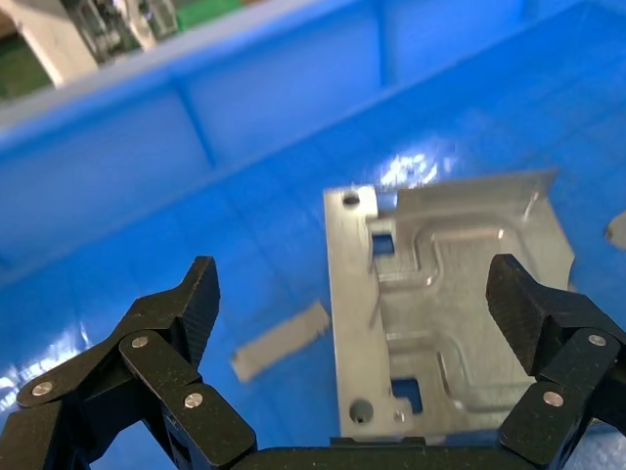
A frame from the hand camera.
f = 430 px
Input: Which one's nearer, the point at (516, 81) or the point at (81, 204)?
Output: the point at (81, 204)
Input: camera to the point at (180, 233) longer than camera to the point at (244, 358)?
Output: yes
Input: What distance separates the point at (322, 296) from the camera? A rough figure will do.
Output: 277 millimeters
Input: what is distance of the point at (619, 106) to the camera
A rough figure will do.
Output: 346 millimeters
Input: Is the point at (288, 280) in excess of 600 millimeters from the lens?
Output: no
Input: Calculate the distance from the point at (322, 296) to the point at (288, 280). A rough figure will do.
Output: 27 millimeters
